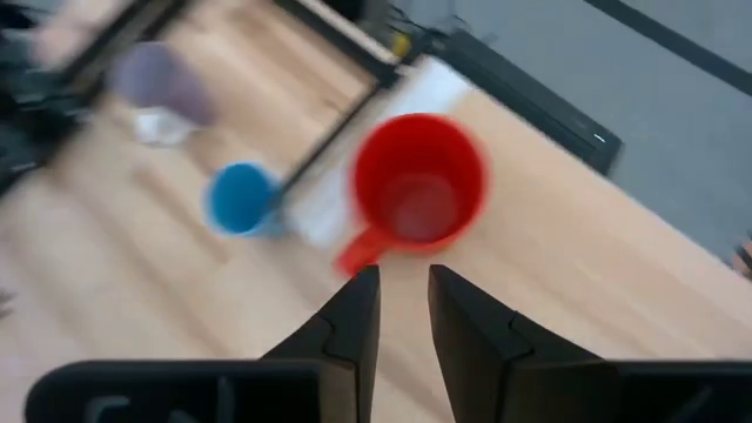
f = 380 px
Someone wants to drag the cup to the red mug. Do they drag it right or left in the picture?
right
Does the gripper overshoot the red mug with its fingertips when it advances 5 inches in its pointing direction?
nope
